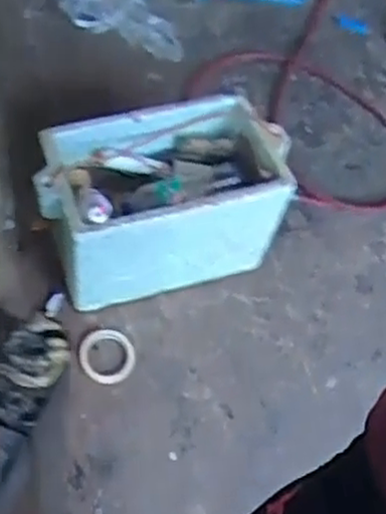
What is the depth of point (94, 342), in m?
1.360
